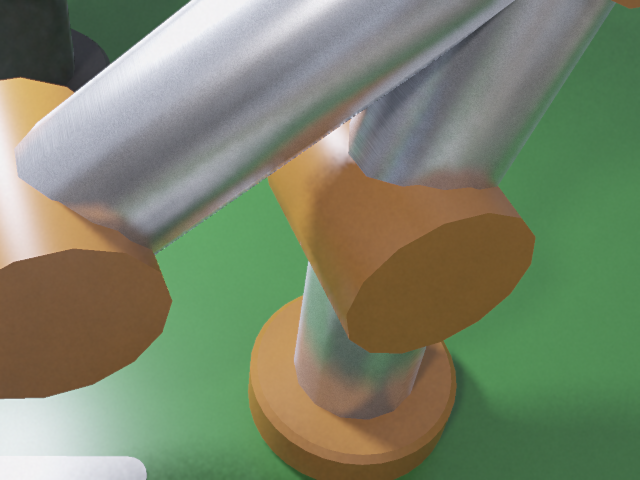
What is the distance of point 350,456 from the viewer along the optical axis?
19.50 inches

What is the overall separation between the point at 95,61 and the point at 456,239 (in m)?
0.422

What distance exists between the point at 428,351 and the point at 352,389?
0.078 metres

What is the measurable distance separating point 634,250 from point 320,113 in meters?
0.419

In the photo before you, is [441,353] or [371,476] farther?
[441,353]

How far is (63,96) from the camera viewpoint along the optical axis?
1.297 feet

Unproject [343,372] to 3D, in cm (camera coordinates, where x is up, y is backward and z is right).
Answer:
(-7.1, -47.8, 1.3)

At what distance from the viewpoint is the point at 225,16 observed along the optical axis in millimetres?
319

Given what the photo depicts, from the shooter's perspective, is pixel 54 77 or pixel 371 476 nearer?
pixel 371 476

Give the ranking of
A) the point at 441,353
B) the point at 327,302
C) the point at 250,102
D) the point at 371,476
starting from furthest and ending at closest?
the point at 441,353 > the point at 371,476 > the point at 327,302 > the point at 250,102

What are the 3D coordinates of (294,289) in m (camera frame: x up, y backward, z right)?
(-0.034, -0.613, -0.018)

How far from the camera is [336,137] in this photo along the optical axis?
40.3cm

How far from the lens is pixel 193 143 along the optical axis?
0.329 m

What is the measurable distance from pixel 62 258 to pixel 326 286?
4.97 inches

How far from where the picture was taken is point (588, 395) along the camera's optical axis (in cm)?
58.0

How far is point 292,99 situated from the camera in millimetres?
323

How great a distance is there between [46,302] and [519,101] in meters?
0.201

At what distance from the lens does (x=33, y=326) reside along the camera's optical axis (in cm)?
35.2

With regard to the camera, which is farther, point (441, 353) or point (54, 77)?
point (54, 77)

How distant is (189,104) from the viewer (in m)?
0.324

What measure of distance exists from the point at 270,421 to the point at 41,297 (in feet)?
0.660

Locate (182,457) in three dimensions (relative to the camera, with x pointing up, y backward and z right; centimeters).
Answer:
(-12.8, -52.1, -8.1)

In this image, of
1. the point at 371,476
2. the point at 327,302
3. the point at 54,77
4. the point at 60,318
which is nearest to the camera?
the point at 60,318
